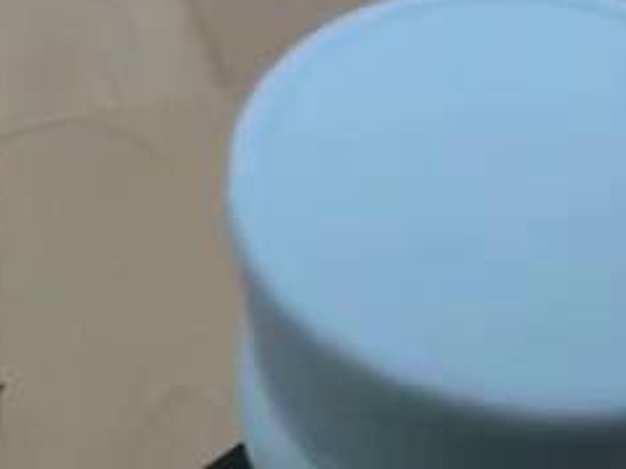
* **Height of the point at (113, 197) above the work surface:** 0 mm
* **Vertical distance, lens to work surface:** 102 mm
